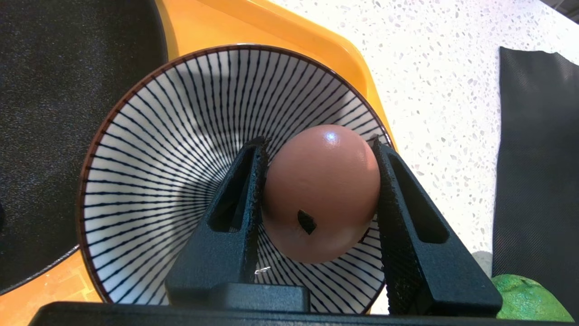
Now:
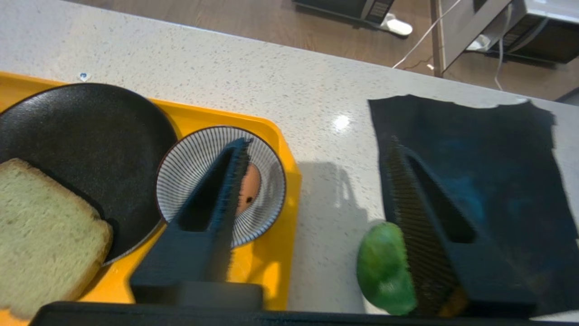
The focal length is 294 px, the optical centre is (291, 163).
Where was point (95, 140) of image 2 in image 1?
out of view
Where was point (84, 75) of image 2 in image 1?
out of view
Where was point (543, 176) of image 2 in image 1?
out of view
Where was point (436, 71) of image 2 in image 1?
hidden
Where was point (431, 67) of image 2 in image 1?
hidden
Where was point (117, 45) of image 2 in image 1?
out of view
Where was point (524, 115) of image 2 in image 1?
out of view
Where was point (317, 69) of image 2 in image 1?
out of view
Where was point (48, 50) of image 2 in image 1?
out of view
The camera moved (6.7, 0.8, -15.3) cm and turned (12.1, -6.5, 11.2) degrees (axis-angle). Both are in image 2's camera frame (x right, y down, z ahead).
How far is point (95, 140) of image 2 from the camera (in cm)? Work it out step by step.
Same point in image 1: out of view, so can't triangulate
Depth ~ 30.1 cm
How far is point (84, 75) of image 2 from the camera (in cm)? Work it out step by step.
Same point in image 1: out of view, so can't triangulate
Depth ~ 33.3 cm
